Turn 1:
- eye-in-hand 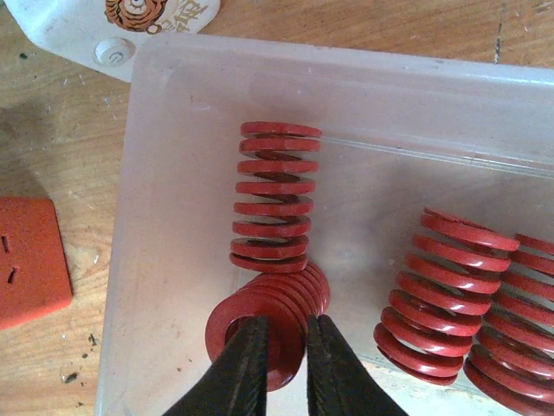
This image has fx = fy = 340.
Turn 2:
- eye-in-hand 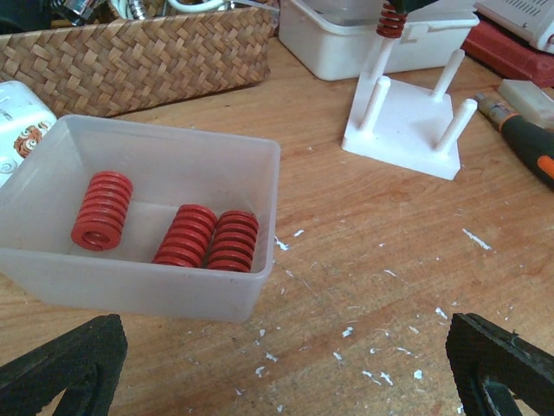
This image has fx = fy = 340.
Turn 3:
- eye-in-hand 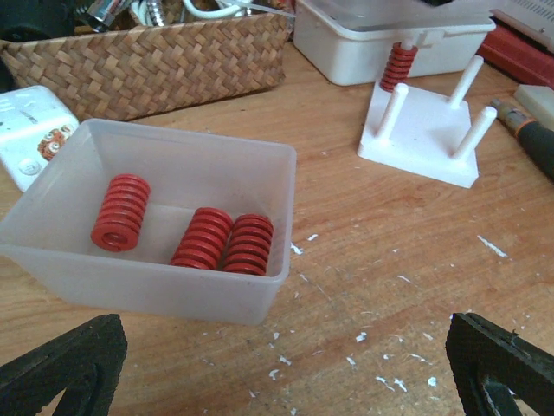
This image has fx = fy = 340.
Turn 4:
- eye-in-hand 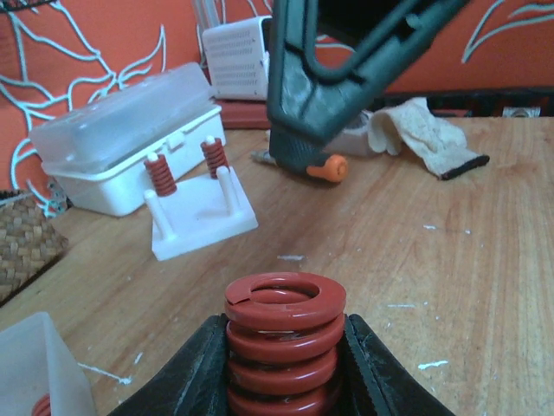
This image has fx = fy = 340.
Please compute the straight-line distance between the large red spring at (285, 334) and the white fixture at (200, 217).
35.2 centimetres
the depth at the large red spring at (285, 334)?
7.1 centimetres
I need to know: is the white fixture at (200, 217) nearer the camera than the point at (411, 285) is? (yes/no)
No
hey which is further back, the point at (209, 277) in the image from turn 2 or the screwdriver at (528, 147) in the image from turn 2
The screwdriver at (528, 147) in the image from turn 2
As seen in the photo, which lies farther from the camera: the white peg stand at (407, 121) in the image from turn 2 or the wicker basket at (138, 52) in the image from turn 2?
The white peg stand
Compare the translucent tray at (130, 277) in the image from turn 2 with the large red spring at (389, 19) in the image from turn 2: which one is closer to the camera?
The translucent tray
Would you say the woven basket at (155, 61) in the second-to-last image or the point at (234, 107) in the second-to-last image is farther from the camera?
The point at (234, 107) in the second-to-last image
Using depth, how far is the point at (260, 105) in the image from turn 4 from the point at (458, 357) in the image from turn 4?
55.9 centimetres
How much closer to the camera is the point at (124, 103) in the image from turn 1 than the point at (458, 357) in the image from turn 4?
5.8 centimetres
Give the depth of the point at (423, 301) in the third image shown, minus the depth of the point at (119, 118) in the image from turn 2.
-9.0 centimetres
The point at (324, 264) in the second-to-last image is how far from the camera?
25.7 centimetres
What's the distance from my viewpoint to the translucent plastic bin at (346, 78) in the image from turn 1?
7.6 centimetres
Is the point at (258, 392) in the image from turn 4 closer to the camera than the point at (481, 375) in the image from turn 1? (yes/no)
Yes
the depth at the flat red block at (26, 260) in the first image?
15.6 centimetres
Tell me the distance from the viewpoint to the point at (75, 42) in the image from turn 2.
27.0 centimetres
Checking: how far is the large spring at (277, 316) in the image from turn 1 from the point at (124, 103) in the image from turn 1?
13.0 centimetres
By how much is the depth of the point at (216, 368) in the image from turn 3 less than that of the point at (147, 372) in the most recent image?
5.9 centimetres
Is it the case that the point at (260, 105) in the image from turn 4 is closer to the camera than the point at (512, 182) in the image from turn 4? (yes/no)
No
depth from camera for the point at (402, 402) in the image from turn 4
5.2 centimetres
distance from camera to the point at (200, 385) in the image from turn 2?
19.0 centimetres
